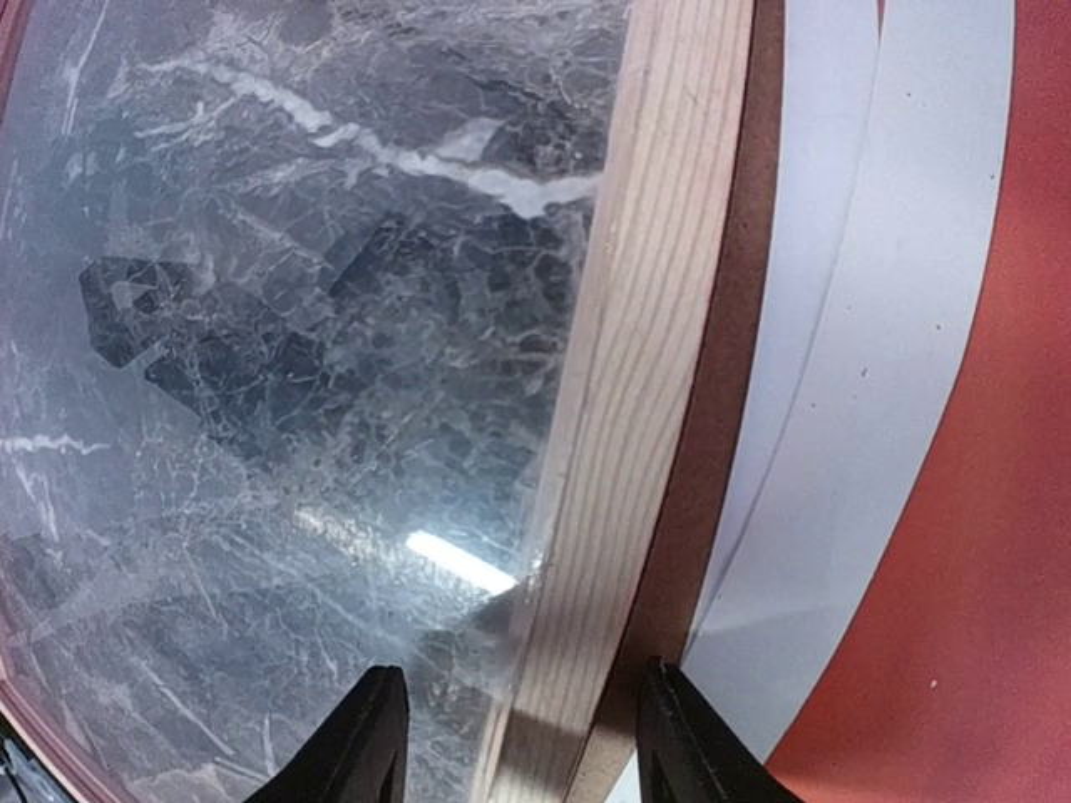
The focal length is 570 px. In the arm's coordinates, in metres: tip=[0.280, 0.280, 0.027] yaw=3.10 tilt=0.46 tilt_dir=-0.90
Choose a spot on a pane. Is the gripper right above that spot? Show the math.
Pane: pixel (295, 221)
Where the gripper would land: (533, 674)
Error right in the image ≈ -0.057 m
Error up in the image ≈ 0.090 m
Image right, in the arm's axes = (cos(yaw), sin(yaw)) = (cos(3.10), sin(3.10)) = (-0.999, 0.042)
Image up, in the arm's axes = (-sin(yaw), cos(yaw)) = (-0.042, -0.999)
Move = error right × image right + error up × image up = -0.057 × (-0.999, 0.042) + 0.090 × (-0.042, -0.999) = (0.053, -0.092) m
Target = tip + move = (0.280, 0.280) + (0.053, -0.092) = (0.333, 0.188) m
Length of the move = √(0.053² + (-0.092)²) = 0.106 m
Lined up (within 0.02 m)? 0.106 ≥ 0.02, so no
